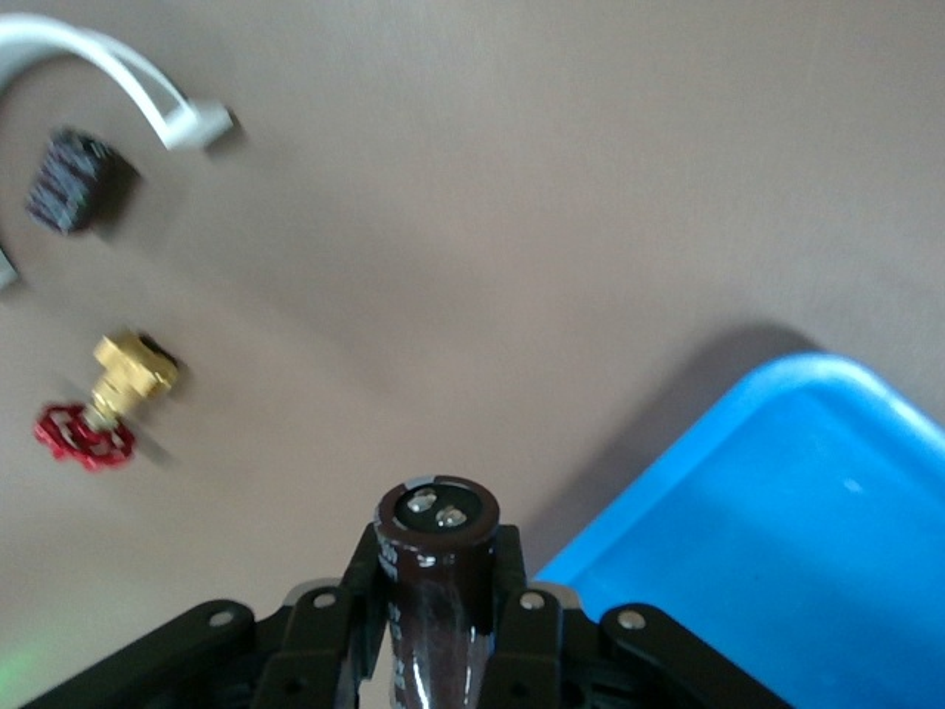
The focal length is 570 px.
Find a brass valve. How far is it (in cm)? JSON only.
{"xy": [111, 401], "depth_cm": 31.4}
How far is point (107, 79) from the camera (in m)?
0.289
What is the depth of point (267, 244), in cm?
29.8
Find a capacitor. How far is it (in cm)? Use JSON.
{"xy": [434, 584], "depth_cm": 12.8}
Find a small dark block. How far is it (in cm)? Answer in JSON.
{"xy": [68, 179], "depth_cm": 28.0}
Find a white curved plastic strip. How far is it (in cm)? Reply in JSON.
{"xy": [127, 81], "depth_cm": 26.2}
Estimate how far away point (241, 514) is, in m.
0.354
